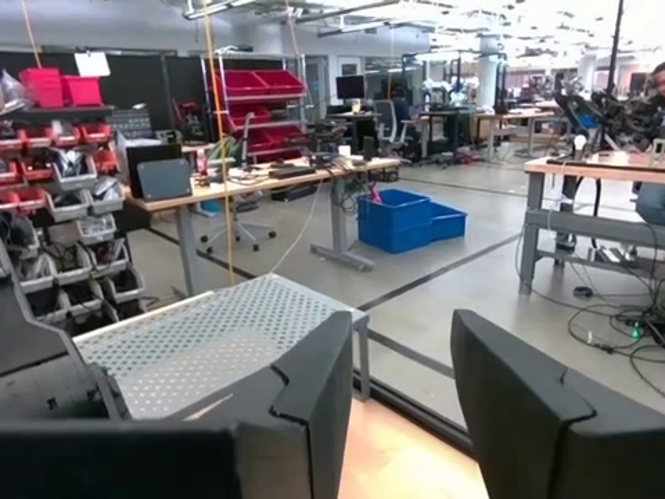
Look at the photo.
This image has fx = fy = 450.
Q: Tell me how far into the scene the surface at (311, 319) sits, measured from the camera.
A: 0.58 m.
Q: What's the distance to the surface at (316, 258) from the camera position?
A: 3.40 m.
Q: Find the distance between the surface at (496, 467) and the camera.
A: 0.08 m.
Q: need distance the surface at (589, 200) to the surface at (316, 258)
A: 1.93 m.
